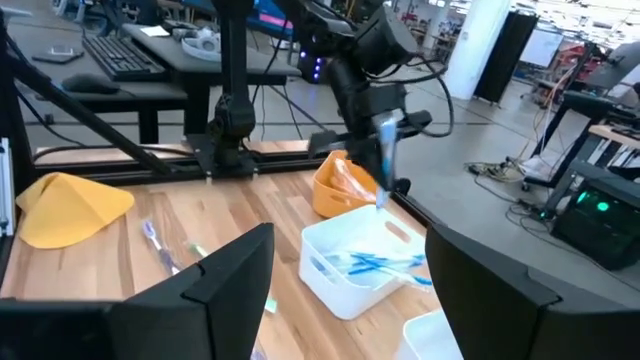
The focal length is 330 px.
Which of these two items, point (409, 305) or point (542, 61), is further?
point (542, 61)

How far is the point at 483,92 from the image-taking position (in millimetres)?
6008

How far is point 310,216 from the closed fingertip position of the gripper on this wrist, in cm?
58.2

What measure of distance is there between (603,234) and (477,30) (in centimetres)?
425.1

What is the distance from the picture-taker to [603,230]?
2.377m

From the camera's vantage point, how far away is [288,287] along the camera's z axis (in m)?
0.511

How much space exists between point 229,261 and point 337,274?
39.3cm

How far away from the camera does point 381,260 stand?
1.701ft

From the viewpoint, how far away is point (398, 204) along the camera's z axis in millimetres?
808

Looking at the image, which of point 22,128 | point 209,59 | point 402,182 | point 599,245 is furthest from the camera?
point 599,245

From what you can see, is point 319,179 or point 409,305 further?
point 319,179

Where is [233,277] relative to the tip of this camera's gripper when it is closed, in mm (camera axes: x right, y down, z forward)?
(-29, 2, -39)

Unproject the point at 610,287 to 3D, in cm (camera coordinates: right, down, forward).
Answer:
(195.8, 71.7, 218.0)

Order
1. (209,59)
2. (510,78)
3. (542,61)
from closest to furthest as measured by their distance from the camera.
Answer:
(209,59), (542,61), (510,78)

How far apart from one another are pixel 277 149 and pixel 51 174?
517 mm

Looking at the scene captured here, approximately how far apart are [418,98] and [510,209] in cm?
303.2

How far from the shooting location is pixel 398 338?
47.2 centimetres

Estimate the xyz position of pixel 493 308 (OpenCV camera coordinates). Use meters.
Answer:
(0.038, 0.028, 0.071)

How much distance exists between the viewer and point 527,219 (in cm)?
277.3

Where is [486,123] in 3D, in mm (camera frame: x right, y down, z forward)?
(2689, -937, 5247)

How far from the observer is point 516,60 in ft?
18.206

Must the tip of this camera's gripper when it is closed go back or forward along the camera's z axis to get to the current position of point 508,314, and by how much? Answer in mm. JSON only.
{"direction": "back", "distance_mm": 43}

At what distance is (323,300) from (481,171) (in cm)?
342.3

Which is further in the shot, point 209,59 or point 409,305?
point 209,59

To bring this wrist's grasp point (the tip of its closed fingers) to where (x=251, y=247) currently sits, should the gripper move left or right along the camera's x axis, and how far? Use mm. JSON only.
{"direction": "left", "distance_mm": 28}

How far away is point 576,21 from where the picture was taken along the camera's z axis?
4.466 m

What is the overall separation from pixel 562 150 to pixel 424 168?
1485 millimetres
